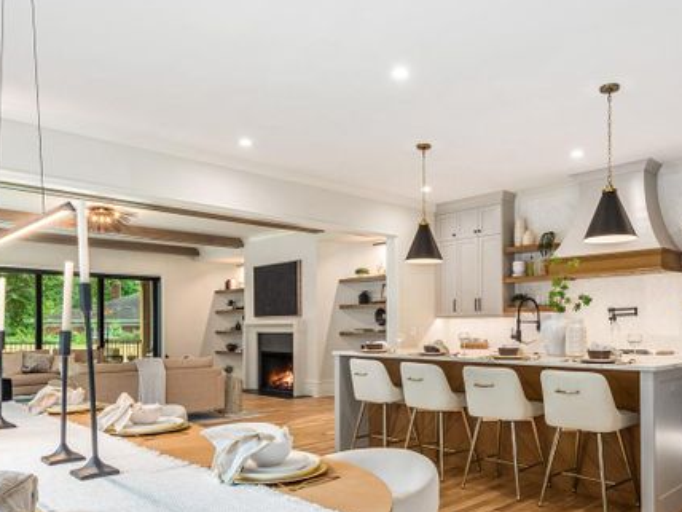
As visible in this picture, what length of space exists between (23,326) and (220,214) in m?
6.46

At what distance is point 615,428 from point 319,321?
21.0 feet

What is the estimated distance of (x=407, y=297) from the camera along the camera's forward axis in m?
7.18

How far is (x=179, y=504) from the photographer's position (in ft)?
3.78

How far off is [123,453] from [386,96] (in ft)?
10.6

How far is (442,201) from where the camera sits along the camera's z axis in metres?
7.56

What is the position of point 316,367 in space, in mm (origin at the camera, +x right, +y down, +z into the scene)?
(-353, 1775, 9091)

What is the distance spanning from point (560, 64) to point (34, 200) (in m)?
6.10

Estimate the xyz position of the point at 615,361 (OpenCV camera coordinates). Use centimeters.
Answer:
(164, 63, 335)

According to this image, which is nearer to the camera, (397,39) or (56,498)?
(56,498)

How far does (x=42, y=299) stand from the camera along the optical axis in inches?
418

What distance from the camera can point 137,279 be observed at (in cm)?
1133

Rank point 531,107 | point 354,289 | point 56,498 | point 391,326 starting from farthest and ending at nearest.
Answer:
point 354,289 > point 391,326 > point 531,107 > point 56,498

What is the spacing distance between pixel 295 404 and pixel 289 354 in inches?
48.5

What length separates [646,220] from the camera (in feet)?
18.4

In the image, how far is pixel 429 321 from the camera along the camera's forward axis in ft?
24.4

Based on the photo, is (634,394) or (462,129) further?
(462,129)

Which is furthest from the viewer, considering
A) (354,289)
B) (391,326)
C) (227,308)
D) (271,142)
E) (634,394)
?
(227,308)

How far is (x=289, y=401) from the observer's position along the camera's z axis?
8732mm

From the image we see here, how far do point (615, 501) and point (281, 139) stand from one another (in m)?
3.78

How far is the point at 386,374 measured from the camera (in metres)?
4.38

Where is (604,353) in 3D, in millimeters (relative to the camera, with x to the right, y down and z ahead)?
(1641, 612, 3502)
